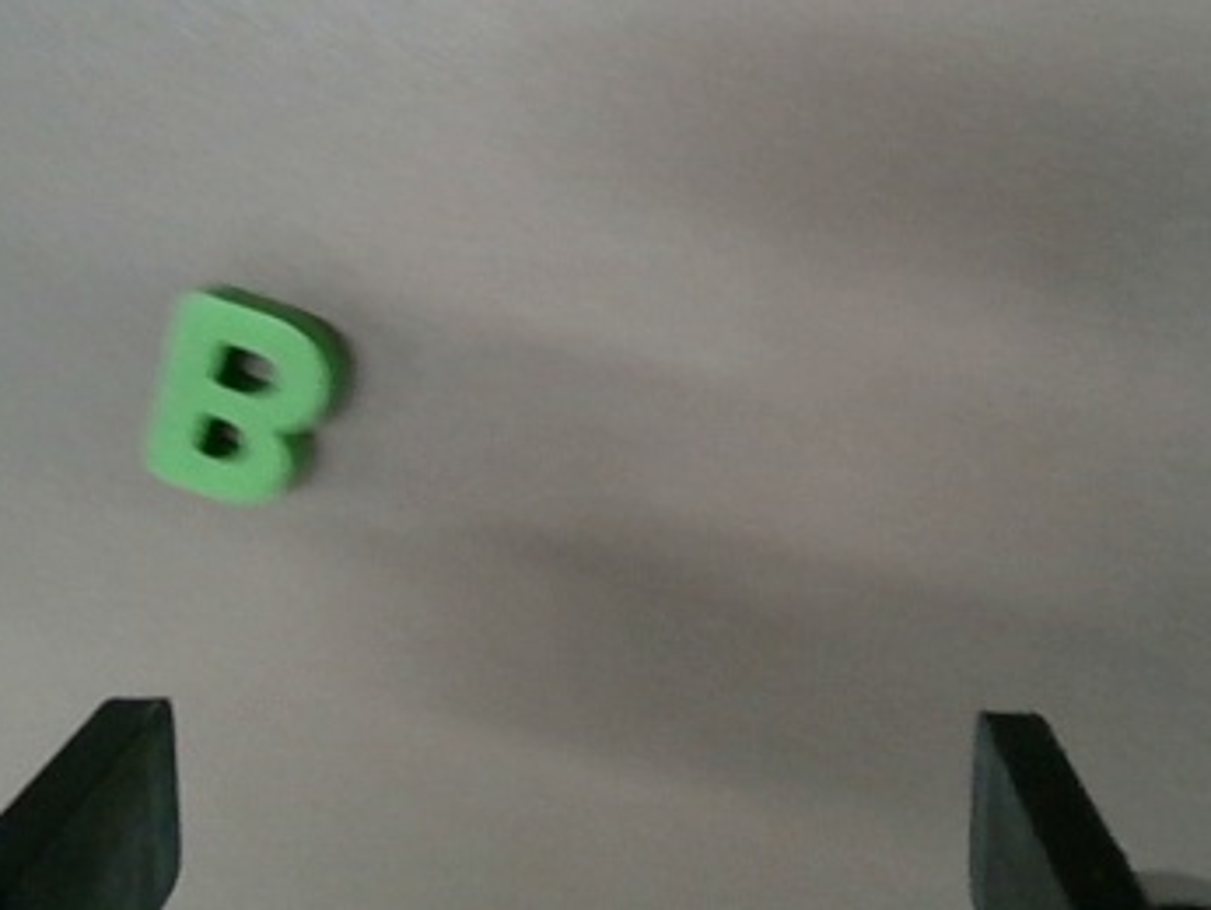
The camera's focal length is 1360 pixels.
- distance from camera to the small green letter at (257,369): 21.1 cm
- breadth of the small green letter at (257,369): 2.4 cm
